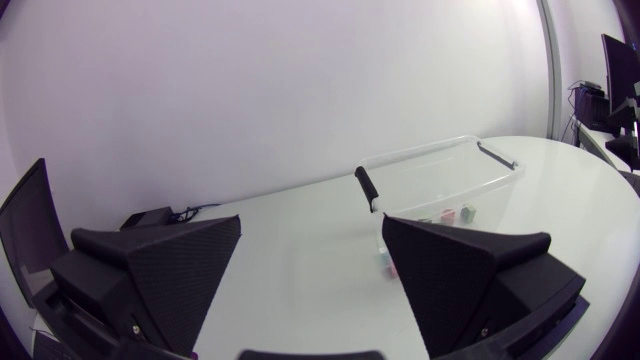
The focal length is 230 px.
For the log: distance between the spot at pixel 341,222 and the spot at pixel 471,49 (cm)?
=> around 82.0 cm
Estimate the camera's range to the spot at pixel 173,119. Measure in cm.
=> around 65.6 cm
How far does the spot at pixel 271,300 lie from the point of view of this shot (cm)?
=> around 36.9 cm
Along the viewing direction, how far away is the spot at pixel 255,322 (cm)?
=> around 32.4 cm
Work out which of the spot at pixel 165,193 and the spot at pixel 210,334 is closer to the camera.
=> the spot at pixel 210,334
